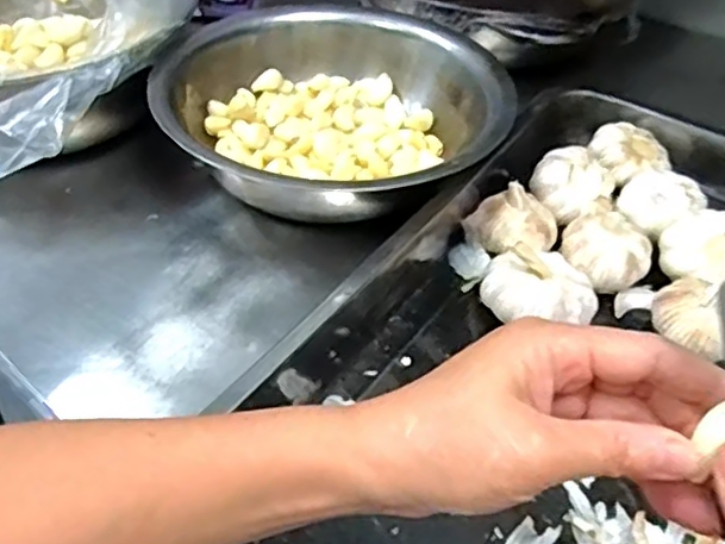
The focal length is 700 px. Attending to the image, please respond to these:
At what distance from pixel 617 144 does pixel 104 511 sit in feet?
1.585

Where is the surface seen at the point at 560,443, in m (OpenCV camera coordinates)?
(0.068, 0.061, 0.262)

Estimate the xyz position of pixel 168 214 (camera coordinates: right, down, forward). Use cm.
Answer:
(-16.1, -4.8, 56.0)

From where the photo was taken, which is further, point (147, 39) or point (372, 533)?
point (147, 39)

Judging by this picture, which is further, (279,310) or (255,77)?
(255,77)

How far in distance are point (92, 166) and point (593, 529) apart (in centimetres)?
49.4

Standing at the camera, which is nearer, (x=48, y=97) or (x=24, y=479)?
(x=24, y=479)

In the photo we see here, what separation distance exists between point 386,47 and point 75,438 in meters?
0.448

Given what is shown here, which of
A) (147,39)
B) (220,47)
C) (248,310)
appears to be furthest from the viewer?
(220,47)

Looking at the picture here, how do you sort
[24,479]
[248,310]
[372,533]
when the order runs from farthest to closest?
[248,310]
[372,533]
[24,479]

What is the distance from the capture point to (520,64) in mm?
763

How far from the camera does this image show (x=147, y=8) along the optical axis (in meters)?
0.585

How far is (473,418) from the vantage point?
26.1 centimetres

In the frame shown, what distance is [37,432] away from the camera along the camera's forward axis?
10.92 inches

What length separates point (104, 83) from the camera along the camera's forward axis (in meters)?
0.515

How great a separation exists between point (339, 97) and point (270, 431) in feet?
1.391

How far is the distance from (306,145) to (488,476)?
1.239ft

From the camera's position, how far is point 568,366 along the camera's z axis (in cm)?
27.5

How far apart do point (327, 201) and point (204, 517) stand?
0.275 metres

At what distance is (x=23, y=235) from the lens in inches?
21.24

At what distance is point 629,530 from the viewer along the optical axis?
1.299 ft

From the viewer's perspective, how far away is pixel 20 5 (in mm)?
672

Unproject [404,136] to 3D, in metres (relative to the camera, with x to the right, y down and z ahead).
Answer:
(0.033, -0.120, 0.627)
